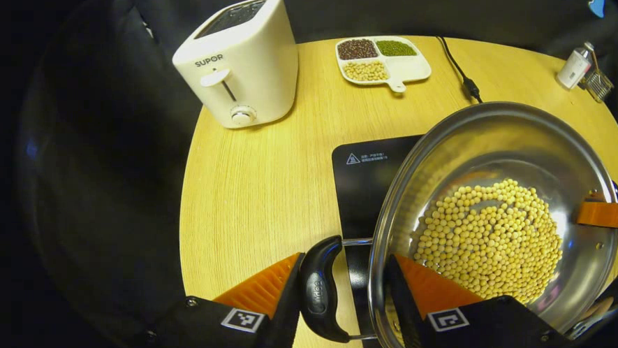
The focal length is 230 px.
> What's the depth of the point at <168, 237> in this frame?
About 31 centimetres.
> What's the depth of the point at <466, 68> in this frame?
About 30 centimetres.
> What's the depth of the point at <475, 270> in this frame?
About 14 centimetres.
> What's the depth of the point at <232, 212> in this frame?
About 27 centimetres.
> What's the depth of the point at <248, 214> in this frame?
About 27 centimetres.
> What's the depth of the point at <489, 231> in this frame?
About 15 centimetres.
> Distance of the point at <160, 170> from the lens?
About 36 centimetres.
